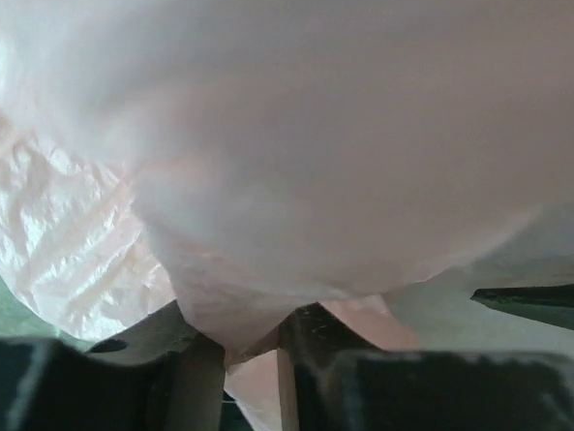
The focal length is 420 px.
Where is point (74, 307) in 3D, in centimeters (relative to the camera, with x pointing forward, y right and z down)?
(19.3, -10.1, 4.4)

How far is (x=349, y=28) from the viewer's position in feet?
0.47

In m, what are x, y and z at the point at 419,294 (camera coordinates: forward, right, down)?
(0.243, 0.076, 0.046)

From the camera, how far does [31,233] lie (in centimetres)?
19.0

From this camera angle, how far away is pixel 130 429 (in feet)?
0.18

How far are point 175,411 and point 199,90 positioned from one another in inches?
4.40

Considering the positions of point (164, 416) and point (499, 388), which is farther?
point (164, 416)

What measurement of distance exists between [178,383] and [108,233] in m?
0.13

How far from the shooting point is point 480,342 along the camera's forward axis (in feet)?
0.84

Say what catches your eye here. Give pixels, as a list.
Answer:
- bag [297, 131]

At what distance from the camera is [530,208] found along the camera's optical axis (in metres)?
0.20

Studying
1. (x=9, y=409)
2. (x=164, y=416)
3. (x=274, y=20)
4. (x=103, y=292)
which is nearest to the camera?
(x=9, y=409)

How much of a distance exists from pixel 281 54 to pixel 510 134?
3.88 inches

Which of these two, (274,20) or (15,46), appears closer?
(274,20)

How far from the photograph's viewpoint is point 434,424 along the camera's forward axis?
3.1cm

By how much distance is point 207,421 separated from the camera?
105 millimetres

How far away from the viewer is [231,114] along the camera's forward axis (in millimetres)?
149

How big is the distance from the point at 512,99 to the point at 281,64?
9.2cm
